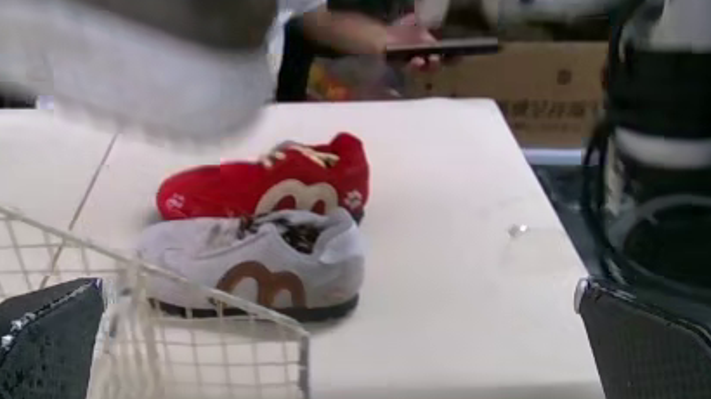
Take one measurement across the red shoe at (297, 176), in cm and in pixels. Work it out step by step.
True size ≈ 13.8 cm
Opposite edges: (174, 176), (368, 176)
Size in pixels = 368 − 174 = 194 px
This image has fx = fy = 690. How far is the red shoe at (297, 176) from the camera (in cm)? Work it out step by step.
Distance = focal length × true size / size in pixels = 690 × 13.8 / 194 = 49.1 cm
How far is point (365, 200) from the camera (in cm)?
50.2
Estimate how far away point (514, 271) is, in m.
0.459
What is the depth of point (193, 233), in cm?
43.1
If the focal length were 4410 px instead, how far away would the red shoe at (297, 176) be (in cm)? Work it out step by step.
Distance = focal length × true size / size in pixels = 4410 × 13.8 / 194 = 313.7 cm
